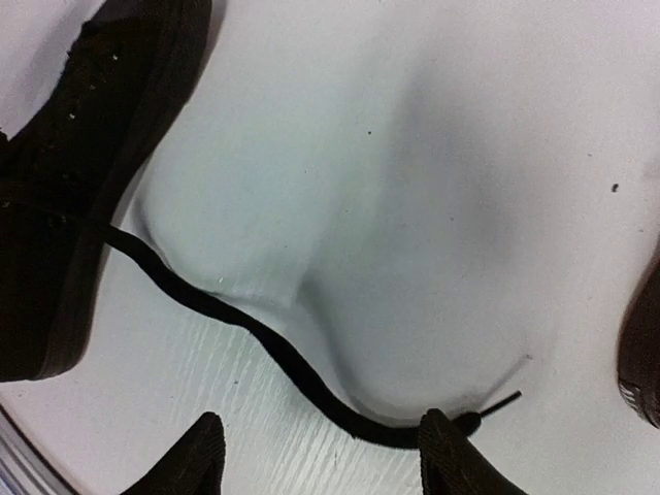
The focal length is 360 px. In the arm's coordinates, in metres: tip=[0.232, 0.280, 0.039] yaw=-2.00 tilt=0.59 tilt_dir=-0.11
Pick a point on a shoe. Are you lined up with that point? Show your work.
Shoe: at (129, 76)
Going straight down, the gripper lands at: (349, 385)
Error right in the image ≈ -0.086 m
Error up in the image ≈ 0.127 m
Image right, in the arm's axes = (cos(yaw), sin(yaw)) = (cos(-2.00), sin(-2.00)) = (-0.416, -0.909)
Image up, in the arm's axes = (-sin(yaw), cos(yaw)) = (0.909, -0.416)
Move = error right × image right + error up × image up = -0.086 × (-0.416, -0.909) + 0.127 × (0.909, -0.416) = (0.151, 0.025) m
Goal = tip + move = (0.232, 0.280) + (0.151, 0.025) = (0.383, 0.305) m
Length of the move = √(0.151² + 0.025²) = 0.153 m
Lined up (within 0.02 m)? 0.153 ≥ 0.02, so no
